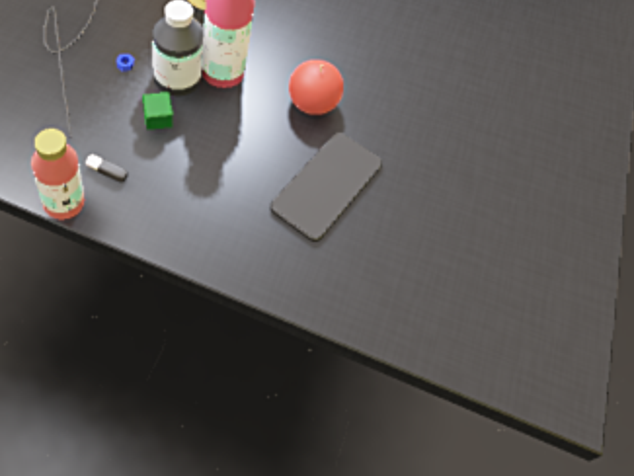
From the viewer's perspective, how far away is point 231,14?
0.785 meters

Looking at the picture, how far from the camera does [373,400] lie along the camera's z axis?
1486mm

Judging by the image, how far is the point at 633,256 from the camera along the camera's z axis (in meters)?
1.755

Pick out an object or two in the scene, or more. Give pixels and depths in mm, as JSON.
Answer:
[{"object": "bottle", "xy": [227, 26], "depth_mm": 798}, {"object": "block", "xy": [157, 110], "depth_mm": 827}]

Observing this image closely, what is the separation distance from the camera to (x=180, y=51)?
31.63 inches

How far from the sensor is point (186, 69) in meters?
0.835

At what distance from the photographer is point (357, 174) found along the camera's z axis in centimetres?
86.0
